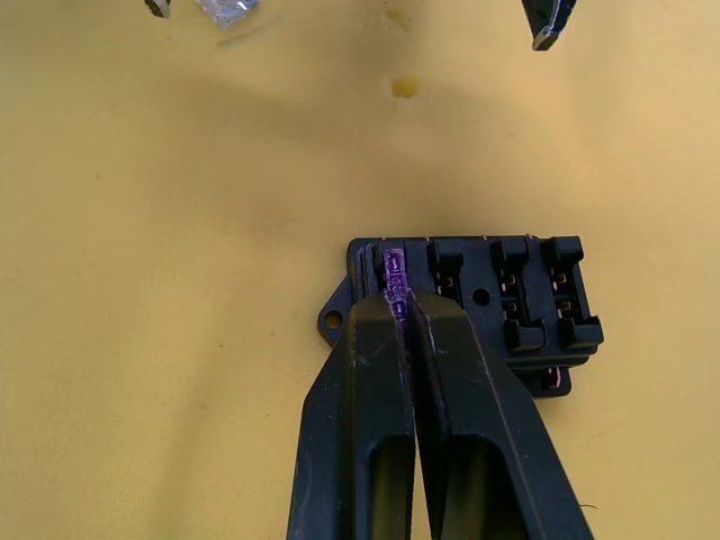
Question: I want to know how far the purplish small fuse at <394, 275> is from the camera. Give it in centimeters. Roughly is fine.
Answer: 11 cm

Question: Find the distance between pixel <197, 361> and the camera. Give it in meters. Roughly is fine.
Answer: 0.12 m

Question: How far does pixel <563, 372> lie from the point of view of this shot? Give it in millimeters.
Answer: 134 mm

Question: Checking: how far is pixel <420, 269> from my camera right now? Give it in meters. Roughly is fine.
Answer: 0.13 m

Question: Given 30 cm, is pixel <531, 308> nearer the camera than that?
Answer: yes

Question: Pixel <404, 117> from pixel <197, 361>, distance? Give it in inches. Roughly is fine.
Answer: 4 in

